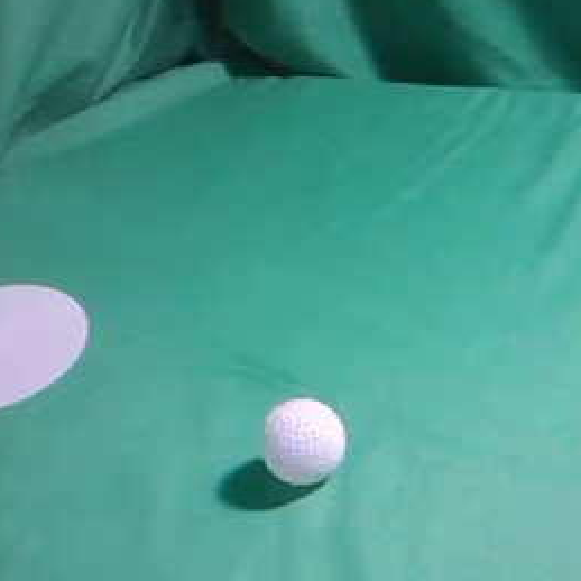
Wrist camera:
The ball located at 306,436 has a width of 1.5 inches.
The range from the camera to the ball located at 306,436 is 19.7 inches.
